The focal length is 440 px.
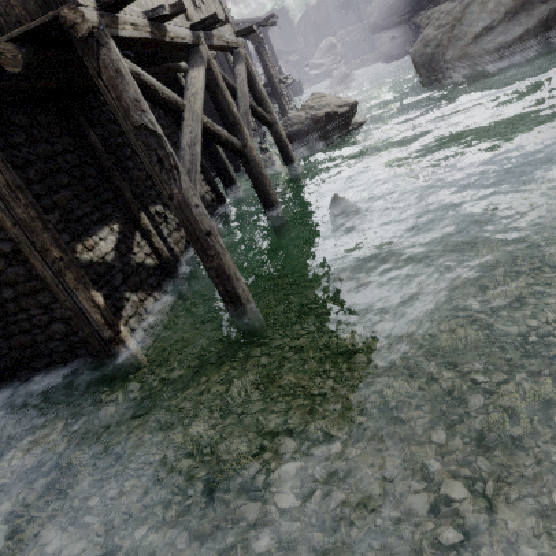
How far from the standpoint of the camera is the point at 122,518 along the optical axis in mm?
4607

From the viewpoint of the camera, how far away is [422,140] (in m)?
14.7

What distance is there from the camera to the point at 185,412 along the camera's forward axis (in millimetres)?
5969

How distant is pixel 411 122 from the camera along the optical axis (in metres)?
17.4

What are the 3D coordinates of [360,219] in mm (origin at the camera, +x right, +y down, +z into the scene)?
(1885, -1255, 9885)

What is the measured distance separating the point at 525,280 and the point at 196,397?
486 cm

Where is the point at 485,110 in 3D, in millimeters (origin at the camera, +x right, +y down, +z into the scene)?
(6915, -5476, 14714)

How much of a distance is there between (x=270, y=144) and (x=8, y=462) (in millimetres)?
20780

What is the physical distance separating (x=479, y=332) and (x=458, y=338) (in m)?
0.28

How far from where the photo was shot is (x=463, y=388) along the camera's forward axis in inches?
174

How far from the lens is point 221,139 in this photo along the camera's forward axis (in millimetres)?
9747

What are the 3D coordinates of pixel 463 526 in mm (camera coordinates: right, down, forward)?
(1452, 1943, 3089)

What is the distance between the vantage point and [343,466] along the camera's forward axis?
4124mm

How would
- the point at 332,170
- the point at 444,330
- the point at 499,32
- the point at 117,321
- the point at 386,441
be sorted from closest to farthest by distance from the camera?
the point at 386,441 < the point at 444,330 < the point at 117,321 < the point at 332,170 < the point at 499,32

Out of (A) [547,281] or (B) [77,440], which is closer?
(A) [547,281]

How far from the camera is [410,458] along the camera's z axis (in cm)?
390

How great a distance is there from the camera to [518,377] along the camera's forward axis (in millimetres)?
4226

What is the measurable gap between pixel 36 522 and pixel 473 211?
8.43 metres

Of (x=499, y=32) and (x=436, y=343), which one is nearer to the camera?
(x=436, y=343)

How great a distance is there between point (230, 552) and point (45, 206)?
5.87 m

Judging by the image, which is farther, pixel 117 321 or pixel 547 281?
pixel 117 321

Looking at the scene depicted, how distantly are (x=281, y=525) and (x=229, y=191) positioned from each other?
13827 millimetres

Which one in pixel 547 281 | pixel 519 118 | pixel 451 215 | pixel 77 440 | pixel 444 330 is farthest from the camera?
pixel 519 118
